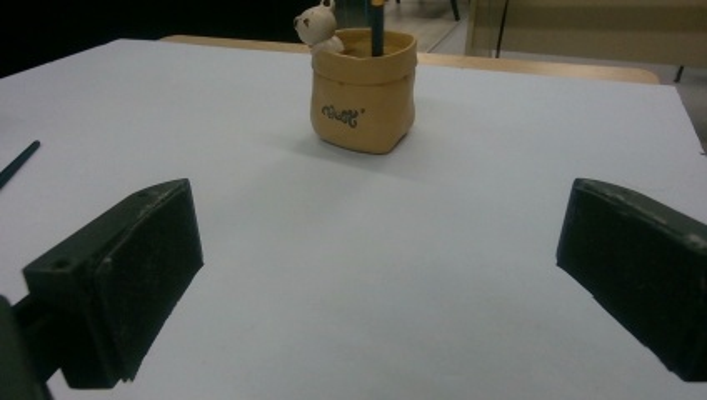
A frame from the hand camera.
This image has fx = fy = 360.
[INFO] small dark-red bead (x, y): not in view
[INFO] tan pouch-shaped holder pixel: (362, 89)
